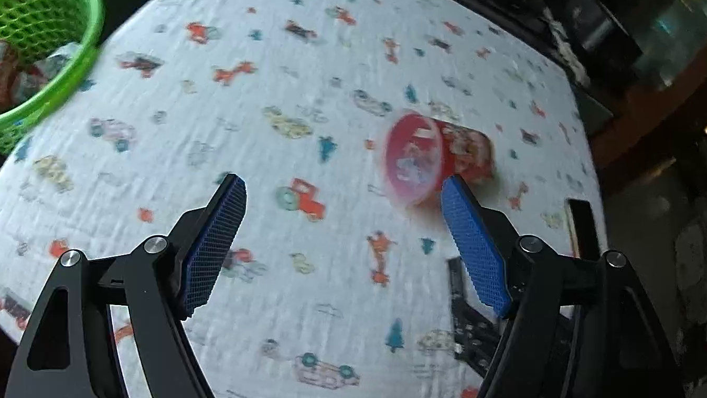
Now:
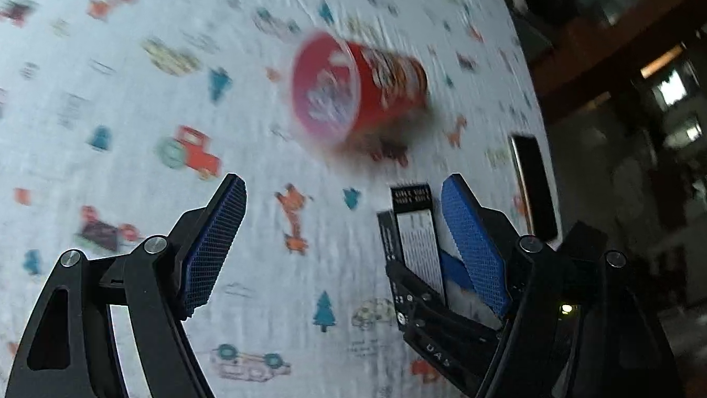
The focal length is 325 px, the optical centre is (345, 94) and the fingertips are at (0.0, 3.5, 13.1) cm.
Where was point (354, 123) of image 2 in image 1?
[434, 185]
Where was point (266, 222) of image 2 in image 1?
[357, 258]
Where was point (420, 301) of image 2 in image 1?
[477, 328]
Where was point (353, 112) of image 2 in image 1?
[433, 175]
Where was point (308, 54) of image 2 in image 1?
[399, 130]
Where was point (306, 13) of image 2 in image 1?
[396, 94]
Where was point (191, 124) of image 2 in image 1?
[303, 178]
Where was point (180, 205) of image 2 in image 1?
[289, 239]
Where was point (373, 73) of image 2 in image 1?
[450, 144]
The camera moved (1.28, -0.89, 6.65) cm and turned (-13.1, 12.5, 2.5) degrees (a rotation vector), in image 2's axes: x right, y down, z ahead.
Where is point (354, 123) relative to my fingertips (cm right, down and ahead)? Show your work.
Match in image 1: (434, 185)
Lens distortion: too large to triangulate
Depth by eye ≈ 21.9 cm
Right of the camera = (x − centre x) × depth / focal length = (354 − 345) × 21.9 / 325 = 0.6 cm
Down from the camera = (y − centre y) × depth / focal length = (123 − 94) × 21.9 / 325 = 2.0 cm
From the fingertips = (right, down, depth) − fingertips = (0.6, 2.0, 21.9) − (0.0, 3.5, 13.1) = (0.6, -1.5, 8.8) cm
Would closing now pinch that exact spot? no
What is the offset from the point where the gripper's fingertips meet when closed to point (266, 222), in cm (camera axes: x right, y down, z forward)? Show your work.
Match in image 1: (357, 258)
Lens distortion: too large to triangulate
Depth by eye ≈ 21.3 cm
Right of the camera ≈ -5.6 cm
Down from the camera ≈ 9.0 cm
From the fingertips = (right, down, depth) − fingertips = (-5.6, 9.0, 21.3) − (0.0, 3.5, 13.1) = (-5.6, 5.5, 8.2) cm
Would closing now pinch that exact spot? no
